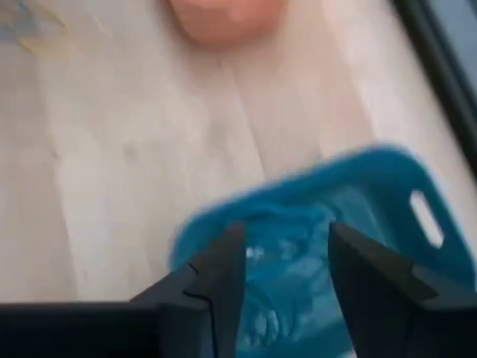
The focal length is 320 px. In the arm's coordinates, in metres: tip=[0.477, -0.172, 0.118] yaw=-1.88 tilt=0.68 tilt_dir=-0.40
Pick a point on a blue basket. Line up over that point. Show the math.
Blue basket: pixel (304, 261)
Going straight down, the gripper lands at: (262, 260)
Gap right in the image ≈ 0.028 m
Gap up in the image ≈ 0.001 m
Image right, in the arm's axes = (cos(yaw), sin(yaw)) = (cos(-1.88), sin(-1.88)) = (-0.304, -0.953)
Image up, in the arm's axes = (-sin(yaw), cos(yaw)) = (0.953, -0.304)
Move = gap right × image right + gap up × image up = 0.028 × (-0.304, -0.953) + 0.001 × (0.953, -0.304) = (-0.008, -0.027) m
Target = tip + move = (0.477, -0.172) + (-0.008, -0.027) = (0.469, -0.199) m
Distance to move = √((-0.008)² + (-0.027)²) = 0.028 m
Already lined up (within 0.02 m)? 0.028 ≥ 0.02, so no
